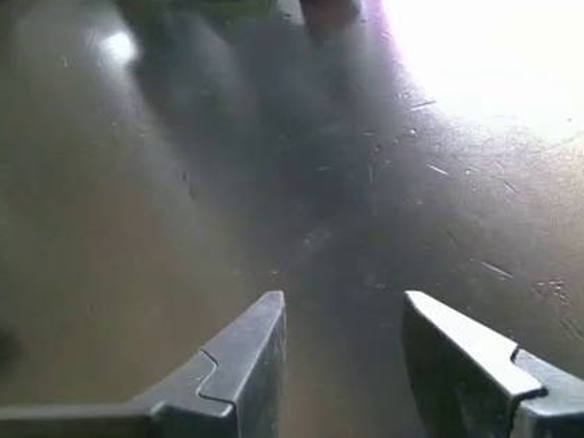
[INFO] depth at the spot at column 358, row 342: 164 mm.
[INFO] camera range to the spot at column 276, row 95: 274 mm.
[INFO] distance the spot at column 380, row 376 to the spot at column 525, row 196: 103 mm.
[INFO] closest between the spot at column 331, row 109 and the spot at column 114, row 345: The spot at column 114, row 345.
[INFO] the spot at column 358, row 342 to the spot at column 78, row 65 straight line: 297 mm.
